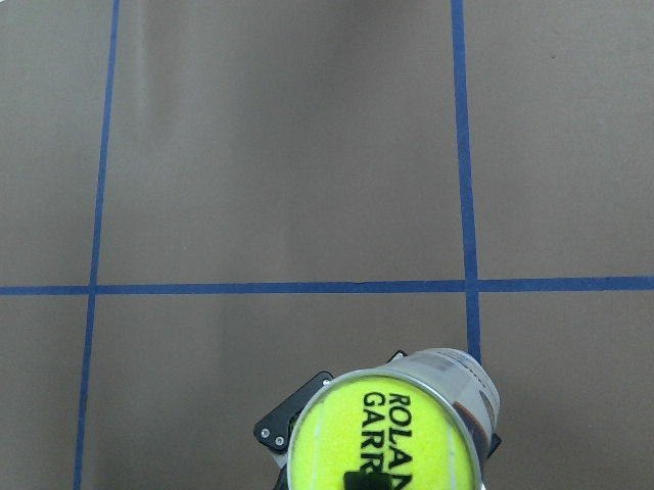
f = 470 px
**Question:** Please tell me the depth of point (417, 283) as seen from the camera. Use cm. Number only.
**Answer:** 39.7

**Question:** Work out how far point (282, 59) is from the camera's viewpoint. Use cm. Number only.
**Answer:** 47.5

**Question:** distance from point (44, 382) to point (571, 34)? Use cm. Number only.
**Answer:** 62.5

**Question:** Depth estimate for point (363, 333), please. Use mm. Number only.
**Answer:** 407

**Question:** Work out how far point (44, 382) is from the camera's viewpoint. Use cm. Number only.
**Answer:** 52.4

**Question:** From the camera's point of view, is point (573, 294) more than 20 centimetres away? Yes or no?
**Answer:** yes

